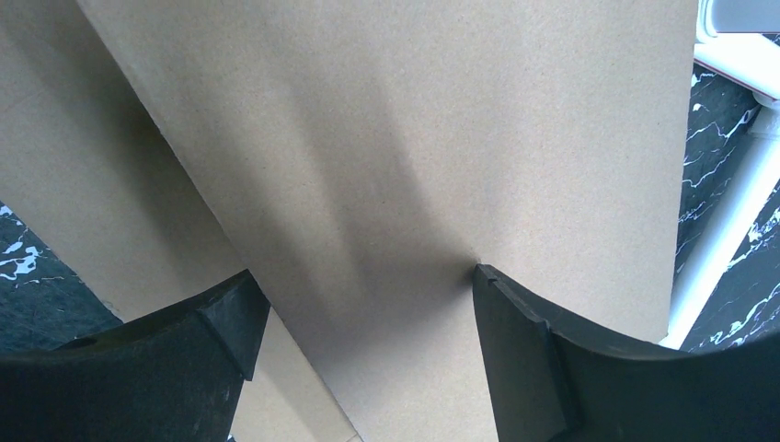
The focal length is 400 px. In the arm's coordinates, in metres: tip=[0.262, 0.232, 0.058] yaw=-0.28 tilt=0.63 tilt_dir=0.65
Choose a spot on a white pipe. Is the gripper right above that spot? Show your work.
White pipe: pixel (756, 175)
Going straight down, the gripper lands at: (369, 272)
Error right in the image ≈ 0.310 m
Error up in the image ≈ 0.000 m
Image right, in the arm's axes = (cos(yaw), sin(yaw)) = (cos(-0.28), sin(-0.28)) = (0.961, -0.276)
Image up, in the arm's axes = (-sin(yaw), cos(yaw)) = (0.276, 0.961)
Move = error right × image right + error up × image up = 0.310 × (0.961, -0.276) + 0.000 × (0.276, 0.961) = (0.298, -0.086) m
Goal = tip + move = (0.262, 0.232) + (0.298, -0.086) = (0.560, 0.146) m
Length of the move = √(0.298² + (-0.086)²) = 0.310 m
Lined up (within 0.02 m)? 0.310 ≥ 0.02, so no
